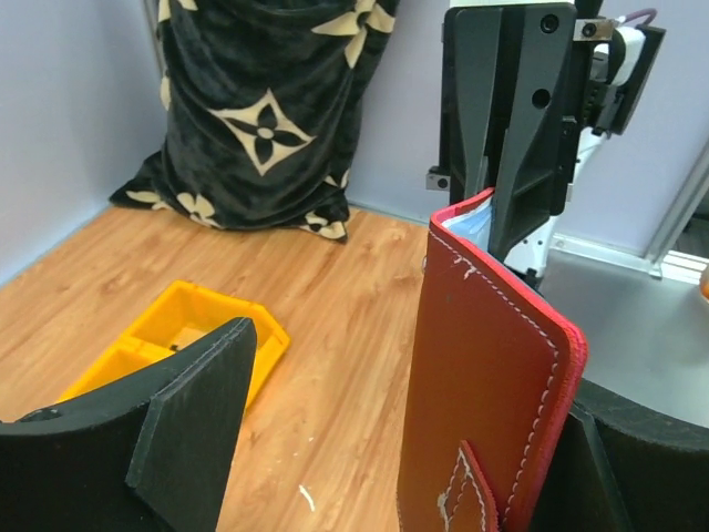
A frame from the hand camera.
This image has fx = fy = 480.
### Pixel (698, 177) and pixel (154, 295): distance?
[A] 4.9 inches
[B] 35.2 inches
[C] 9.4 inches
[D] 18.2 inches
[B] 35.2 inches

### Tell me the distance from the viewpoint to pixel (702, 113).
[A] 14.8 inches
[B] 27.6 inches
[B] 27.6 inches

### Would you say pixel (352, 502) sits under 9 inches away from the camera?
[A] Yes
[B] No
[B] No

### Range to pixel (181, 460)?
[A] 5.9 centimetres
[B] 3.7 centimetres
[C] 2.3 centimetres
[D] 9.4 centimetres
[D] 9.4 centimetres

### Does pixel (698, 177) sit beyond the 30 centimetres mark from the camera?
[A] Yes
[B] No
[A] Yes

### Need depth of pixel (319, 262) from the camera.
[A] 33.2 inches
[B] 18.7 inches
[A] 33.2 inches

